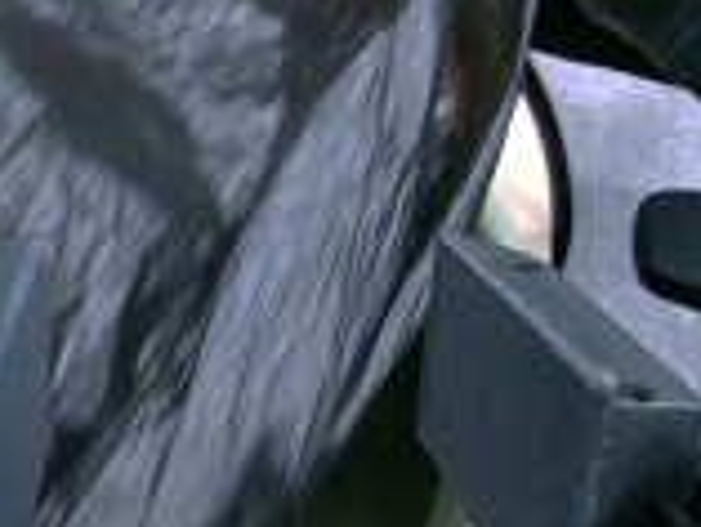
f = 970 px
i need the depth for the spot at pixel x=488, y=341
I'd say 0.095 metres.
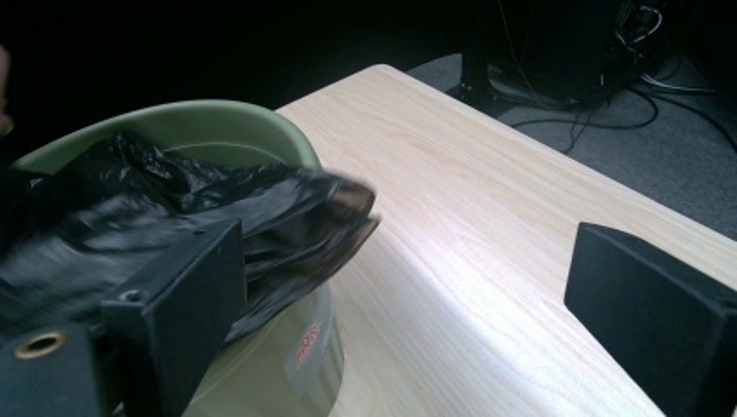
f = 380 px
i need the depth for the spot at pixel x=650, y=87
I'd say 1.640 metres.
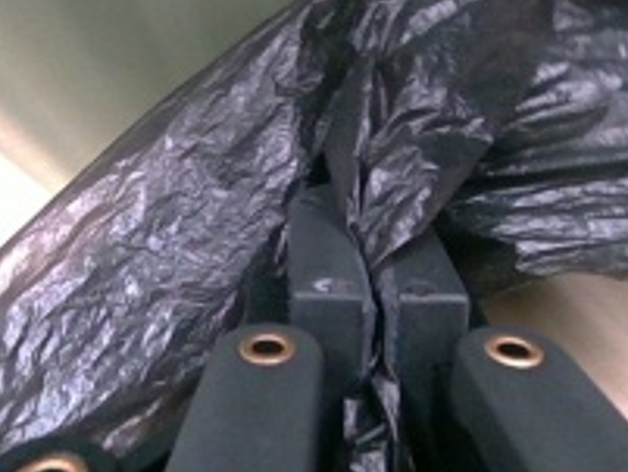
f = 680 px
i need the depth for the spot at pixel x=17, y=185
I'd say 0.193 metres.
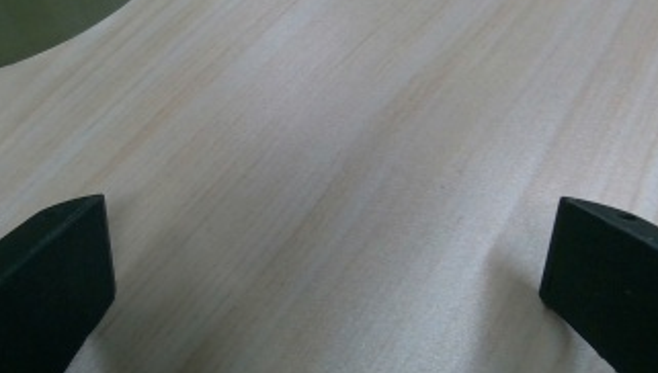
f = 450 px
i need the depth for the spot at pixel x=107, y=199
I'd say 0.103 metres.
